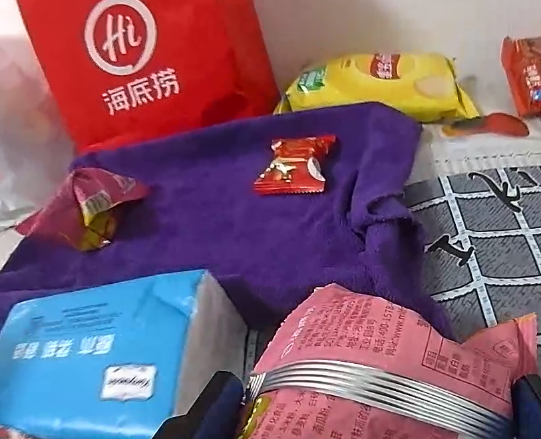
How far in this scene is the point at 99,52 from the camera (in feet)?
1.225

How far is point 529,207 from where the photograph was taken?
227mm

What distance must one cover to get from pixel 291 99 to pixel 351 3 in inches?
5.86

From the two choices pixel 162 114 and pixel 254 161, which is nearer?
pixel 254 161

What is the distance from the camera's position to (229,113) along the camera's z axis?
1.284 feet

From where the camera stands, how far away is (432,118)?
1.149 ft

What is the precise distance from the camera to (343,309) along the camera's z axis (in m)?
0.105

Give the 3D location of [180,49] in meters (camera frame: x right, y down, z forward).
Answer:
(-0.091, -0.158, 0.359)

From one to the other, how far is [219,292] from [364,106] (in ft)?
0.713

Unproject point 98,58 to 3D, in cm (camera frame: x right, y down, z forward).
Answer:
(-18.6, -16.7, 37.7)

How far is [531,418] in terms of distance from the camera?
7.5cm

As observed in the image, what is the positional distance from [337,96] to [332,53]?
0.119 metres

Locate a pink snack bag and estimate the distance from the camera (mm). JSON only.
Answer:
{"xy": [390, 403], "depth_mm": 78}

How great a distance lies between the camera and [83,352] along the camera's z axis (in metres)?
0.169

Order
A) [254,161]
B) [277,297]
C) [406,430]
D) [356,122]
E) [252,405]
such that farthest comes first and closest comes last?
[254,161] → [356,122] → [277,297] → [252,405] → [406,430]

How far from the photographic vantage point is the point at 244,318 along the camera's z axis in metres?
0.218

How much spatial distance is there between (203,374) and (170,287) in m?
0.043

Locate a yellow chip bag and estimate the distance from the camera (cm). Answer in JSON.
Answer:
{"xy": [376, 80], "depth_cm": 36.9}

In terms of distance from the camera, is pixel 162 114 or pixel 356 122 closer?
pixel 356 122
